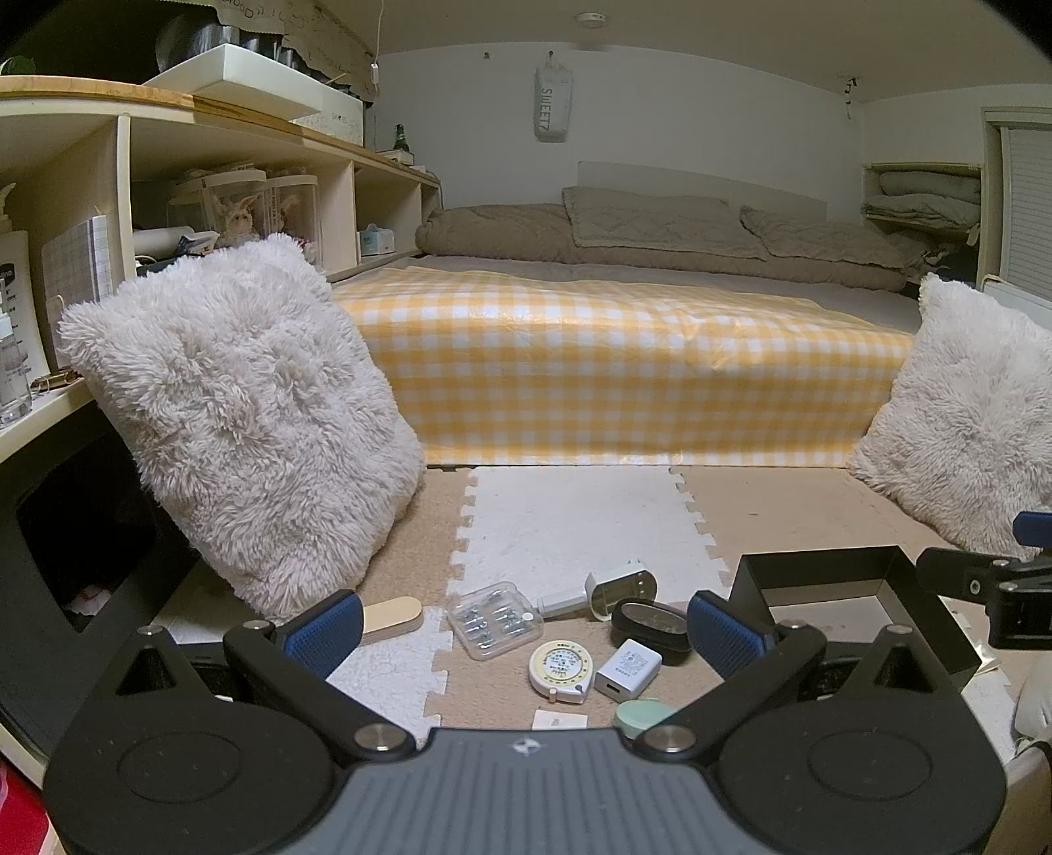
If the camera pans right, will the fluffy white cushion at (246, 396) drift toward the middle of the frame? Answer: No
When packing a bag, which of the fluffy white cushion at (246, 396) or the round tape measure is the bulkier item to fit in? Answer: The fluffy white cushion
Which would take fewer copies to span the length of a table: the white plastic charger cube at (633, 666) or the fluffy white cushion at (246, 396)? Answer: The fluffy white cushion
